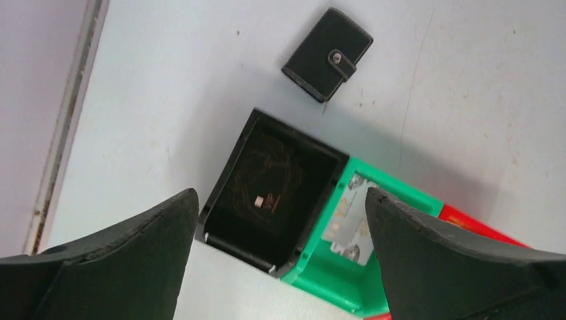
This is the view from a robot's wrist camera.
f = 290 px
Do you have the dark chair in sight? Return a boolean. false
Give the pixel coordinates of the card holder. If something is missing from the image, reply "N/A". [327, 55]
